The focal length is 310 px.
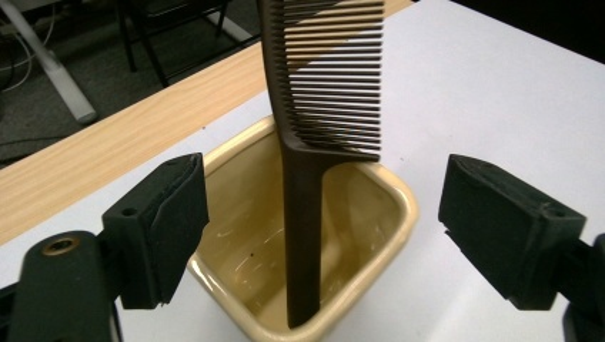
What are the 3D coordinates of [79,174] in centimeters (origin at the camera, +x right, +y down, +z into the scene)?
(-20.3, 0.3, 27.9)

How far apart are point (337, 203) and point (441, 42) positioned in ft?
1.01

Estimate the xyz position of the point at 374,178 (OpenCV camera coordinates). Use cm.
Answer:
(3.0, 0.3, 13.1)

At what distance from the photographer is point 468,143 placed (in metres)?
0.28

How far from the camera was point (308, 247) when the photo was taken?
13.7cm

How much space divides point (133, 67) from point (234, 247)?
140.5cm

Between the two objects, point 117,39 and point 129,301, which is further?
point 117,39

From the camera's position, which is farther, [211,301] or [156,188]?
[211,301]

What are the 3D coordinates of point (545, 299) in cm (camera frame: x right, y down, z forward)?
(5.6, 3.0, 7.1)

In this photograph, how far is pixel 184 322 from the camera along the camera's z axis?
0.630 feet

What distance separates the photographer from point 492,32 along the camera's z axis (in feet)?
1.30

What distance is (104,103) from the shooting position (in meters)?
1.23

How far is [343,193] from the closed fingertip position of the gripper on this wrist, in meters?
0.05

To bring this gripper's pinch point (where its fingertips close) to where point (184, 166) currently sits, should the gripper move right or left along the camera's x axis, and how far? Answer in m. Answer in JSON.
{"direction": "left", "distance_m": 0.044}

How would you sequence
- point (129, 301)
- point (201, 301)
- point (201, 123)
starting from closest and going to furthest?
point (129, 301) → point (201, 301) → point (201, 123)

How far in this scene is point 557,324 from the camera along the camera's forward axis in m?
0.20

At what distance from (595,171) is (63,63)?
177.6 cm

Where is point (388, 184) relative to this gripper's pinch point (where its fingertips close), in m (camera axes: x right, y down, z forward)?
(0.025, 0.004, 0.015)

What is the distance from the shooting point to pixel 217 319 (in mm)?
194

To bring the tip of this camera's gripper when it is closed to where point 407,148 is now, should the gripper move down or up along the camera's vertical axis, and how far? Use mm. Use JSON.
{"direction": "up", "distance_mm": 22}

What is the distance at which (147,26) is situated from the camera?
879 millimetres

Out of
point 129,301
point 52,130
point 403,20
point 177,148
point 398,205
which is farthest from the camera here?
point 52,130

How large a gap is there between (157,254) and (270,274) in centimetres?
14.8

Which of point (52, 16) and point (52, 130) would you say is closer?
point (52, 130)

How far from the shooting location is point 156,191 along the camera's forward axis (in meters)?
0.08

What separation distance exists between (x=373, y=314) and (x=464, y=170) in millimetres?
144

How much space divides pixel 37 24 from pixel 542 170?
6.378ft
